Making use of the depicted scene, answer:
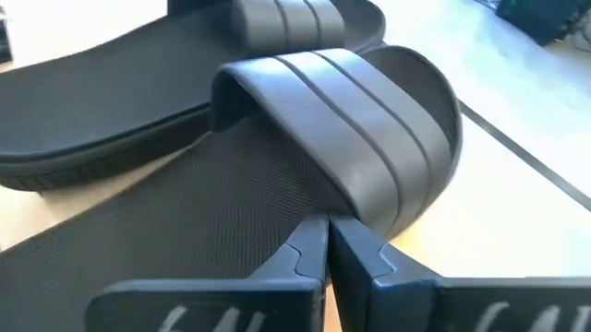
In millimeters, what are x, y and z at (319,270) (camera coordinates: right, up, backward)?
(4, -21, -61)

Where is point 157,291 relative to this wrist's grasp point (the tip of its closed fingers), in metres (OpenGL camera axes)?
(-0.027, 0.004, 0.075)

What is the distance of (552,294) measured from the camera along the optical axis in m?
0.034

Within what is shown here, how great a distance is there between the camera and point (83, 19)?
0.476m

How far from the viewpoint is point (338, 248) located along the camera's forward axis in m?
0.084

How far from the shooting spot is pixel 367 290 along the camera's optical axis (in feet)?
0.200

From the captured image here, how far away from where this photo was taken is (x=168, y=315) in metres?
0.035

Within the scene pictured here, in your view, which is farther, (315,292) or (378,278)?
(378,278)

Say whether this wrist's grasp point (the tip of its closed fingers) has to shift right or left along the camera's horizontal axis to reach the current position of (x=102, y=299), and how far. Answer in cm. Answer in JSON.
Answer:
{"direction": "left", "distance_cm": 3.4}

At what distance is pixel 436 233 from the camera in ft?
1.058

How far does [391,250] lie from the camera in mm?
71

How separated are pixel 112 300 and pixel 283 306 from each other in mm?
20

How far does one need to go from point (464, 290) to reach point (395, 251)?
0.120 ft

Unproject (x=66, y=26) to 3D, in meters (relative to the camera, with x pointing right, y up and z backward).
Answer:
(-0.368, 0.221, -0.464)

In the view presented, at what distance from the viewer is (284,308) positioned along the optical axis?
35 mm

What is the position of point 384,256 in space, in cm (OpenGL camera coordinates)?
(1.9, -2.0, -6.7)

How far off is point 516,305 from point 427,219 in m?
0.321

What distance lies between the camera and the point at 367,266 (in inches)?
2.48

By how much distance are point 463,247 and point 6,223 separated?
1.496 ft

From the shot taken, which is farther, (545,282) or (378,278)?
(378,278)

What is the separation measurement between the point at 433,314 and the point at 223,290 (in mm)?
26

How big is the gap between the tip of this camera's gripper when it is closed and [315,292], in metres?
0.075
